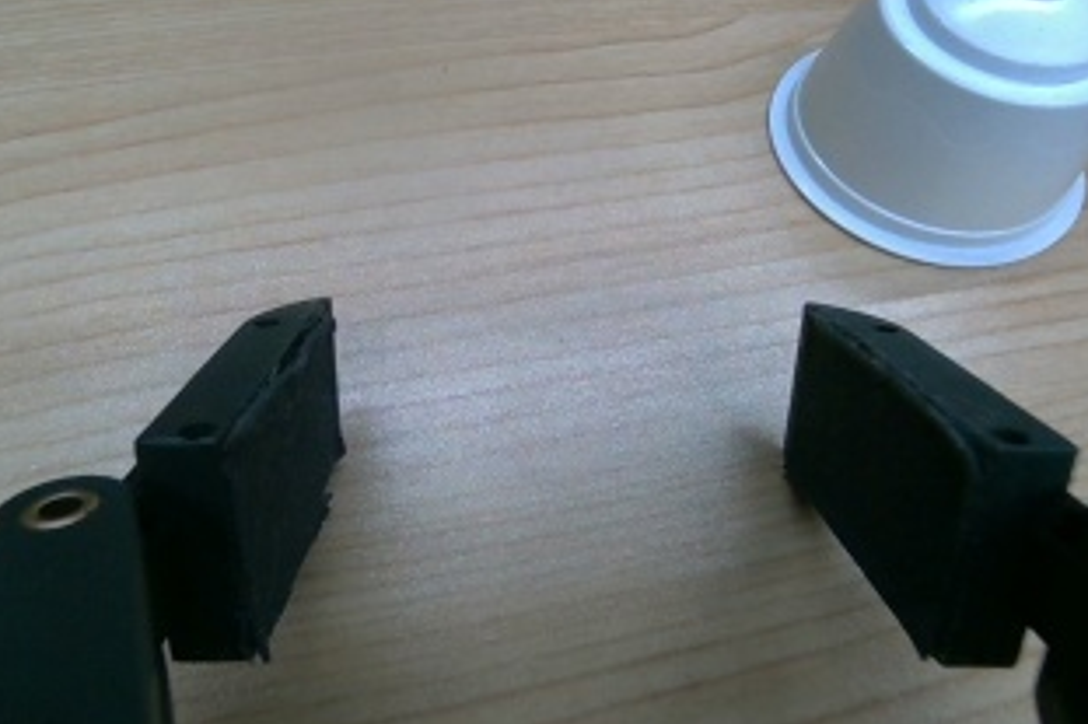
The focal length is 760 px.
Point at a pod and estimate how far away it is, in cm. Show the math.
Position in the image: (960, 103)
Edges: (837, 34), (1087, 159)
Span in pixels = sqrt((1087 - 837)^2 + (159 - 34)^2) = 280 px
Actual span: about 4.2 cm
Distance = focal length * actual span / span in pixels = 760 * 4.2 / 280 = 11.4 cm
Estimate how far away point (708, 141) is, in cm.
13.8
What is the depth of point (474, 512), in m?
0.105
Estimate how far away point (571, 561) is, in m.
0.102
